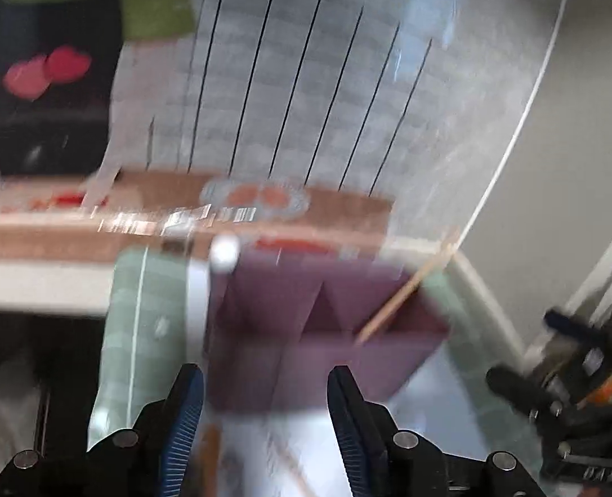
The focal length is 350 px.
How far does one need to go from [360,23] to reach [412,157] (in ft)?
0.548

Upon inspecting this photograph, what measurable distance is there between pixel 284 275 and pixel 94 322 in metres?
0.185

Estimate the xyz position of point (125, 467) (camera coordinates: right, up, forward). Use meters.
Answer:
(-0.041, -0.051, 0.060)

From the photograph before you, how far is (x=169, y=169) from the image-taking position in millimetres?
313

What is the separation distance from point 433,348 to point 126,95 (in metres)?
0.338

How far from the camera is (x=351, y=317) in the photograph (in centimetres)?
31.8

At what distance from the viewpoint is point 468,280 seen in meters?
0.462

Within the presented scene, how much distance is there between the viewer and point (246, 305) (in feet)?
0.911

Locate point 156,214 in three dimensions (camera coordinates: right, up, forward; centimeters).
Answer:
(-15.5, 3.8, 33.9)

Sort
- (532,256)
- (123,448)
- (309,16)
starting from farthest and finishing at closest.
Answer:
(532,256) > (309,16) > (123,448)

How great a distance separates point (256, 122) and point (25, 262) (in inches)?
11.89

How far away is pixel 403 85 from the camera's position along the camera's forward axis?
32.2 centimetres

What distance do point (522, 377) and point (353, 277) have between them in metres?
0.169

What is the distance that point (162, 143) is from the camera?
11.62 inches

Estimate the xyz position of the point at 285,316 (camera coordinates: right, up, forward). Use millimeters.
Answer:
(-18, -58, 294)

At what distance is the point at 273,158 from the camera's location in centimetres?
34.0

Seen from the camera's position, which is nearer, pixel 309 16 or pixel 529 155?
pixel 309 16

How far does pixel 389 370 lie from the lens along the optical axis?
26.3 centimetres

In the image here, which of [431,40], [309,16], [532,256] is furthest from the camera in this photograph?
[532,256]

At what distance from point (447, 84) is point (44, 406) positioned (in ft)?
1.621

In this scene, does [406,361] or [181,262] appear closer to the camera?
[406,361]

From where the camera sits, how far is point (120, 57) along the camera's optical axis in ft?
0.762
